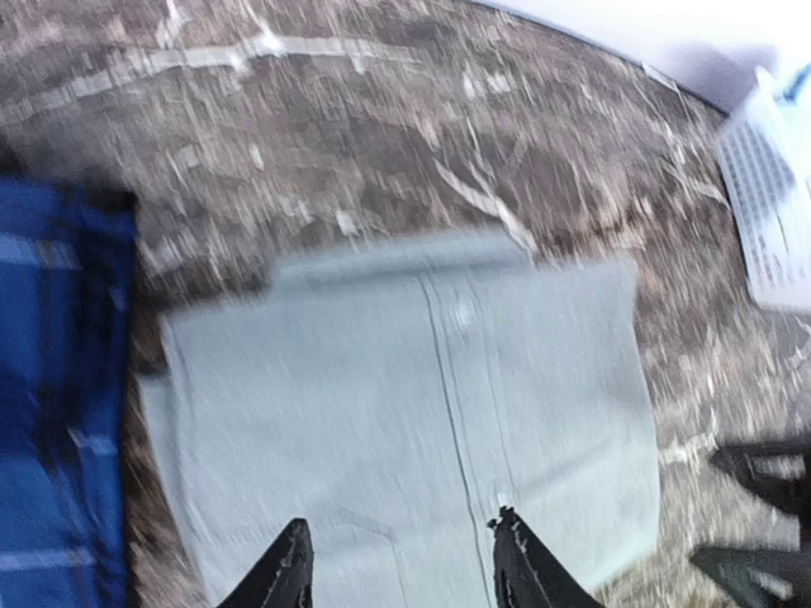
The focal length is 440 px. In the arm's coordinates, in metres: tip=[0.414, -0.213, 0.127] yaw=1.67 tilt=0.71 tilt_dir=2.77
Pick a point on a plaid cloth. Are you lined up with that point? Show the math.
Plaid cloth: pixel (66, 234)
Spot straight below the gripper: (332, 476)
Offset right in the picture: about -0.099 m
Offset up in the picture: about 0.078 m
Picture right, in the arm's axes = (cos(yaw), sin(yaw)) = (cos(1.67), sin(1.67)) = (-0.099, 0.995)
Picture up, in the arm's axes = (-sin(yaw), cos(yaw)) = (-0.995, -0.099)
Move = offset right * picture right + offset up * picture up = -0.099 * (-0.099, 0.995) + 0.078 * (-0.995, -0.099) = (-0.068, -0.106) m
Goal = tip + move = (0.414, -0.213) + (-0.068, -0.106) = (0.346, -0.319) m
Distance to move = sqrt((-0.068)^2 + (-0.106)^2) = 0.126 m
Lined up (within 0.02 m)? 0.126 >= 0.02, so no
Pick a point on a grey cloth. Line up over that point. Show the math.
Grey cloth: pixel (412, 386)
Spot straight below the gripper: (332, 476)
Offset right in the picture: about 0.035 m
Offset up in the picture: about 0.037 m
Picture right, in the arm's axes = (cos(yaw), sin(yaw)) = (cos(1.67), sin(1.67)) = (-0.099, 0.995)
Picture up, in the arm's axes = (-sin(yaw), cos(yaw)) = (-0.995, -0.099)
Move = offset right * picture right + offset up * picture up = 0.035 * (-0.099, 0.995) + 0.037 * (-0.995, -0.099) = (-0.040, 0.031) m
Goal = tip + move = (0.414, -0.213) + (-0.040, 0.031) = (0.374, -0.182) m
Distance to move = sqrt((-0.040)^2 + 0.031^2) = 0.051 m
Lined up already (within 0.02 m)? 0.051 >= 0.02, so no
